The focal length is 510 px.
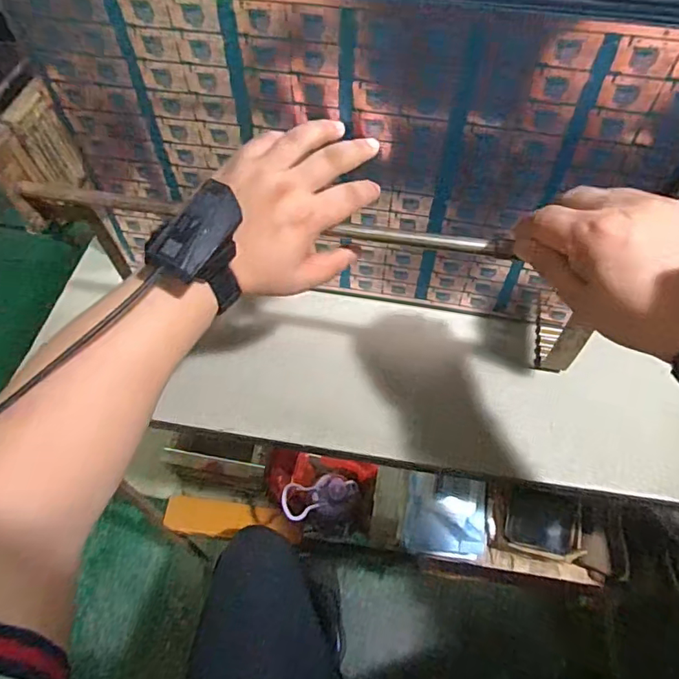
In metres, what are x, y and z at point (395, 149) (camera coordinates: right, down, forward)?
(0.046, -0.157, 0.419)

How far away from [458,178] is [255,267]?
0.189m

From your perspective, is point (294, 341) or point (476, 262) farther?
point (294, 341)

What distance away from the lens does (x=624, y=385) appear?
0.502 metres

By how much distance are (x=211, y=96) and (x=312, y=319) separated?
0.819 ft

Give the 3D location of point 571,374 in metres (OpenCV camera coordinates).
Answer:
(0.238, 0.035, 0.521)

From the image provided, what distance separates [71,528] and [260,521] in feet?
2.223

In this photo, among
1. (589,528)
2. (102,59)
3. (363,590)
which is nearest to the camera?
(102,59)

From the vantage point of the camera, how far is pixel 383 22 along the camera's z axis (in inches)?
13.29

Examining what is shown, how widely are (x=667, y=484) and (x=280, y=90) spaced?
0.478 metres

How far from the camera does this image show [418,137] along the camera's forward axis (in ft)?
1.332

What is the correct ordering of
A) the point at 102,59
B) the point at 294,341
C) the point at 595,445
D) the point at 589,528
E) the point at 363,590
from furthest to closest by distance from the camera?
the point at 363,590
the point at 589,528
the point at 294,341
the point at 595,445
the point at 102,59

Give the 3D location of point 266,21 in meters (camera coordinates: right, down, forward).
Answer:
(-0.050, -0.220, 0.352)

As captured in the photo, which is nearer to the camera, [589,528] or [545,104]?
[545,104]

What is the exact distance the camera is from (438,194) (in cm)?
44.4

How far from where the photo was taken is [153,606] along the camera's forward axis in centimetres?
119.8

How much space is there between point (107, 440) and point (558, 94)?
376 millimetres

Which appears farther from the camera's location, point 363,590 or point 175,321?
point 363,590

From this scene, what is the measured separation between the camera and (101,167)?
1.611ft

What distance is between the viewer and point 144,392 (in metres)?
0.329

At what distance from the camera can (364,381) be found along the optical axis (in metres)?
0.541

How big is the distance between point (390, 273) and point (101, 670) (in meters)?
1.155

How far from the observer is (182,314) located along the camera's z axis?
344mm
